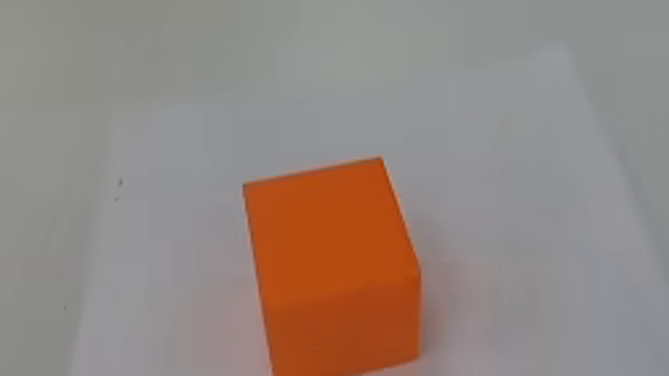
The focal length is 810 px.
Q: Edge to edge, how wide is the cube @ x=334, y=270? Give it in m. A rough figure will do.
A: 0.08 m
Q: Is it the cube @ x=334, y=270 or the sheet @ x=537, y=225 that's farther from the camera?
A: the sheet
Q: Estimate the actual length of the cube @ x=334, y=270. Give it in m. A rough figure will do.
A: 0.12 m
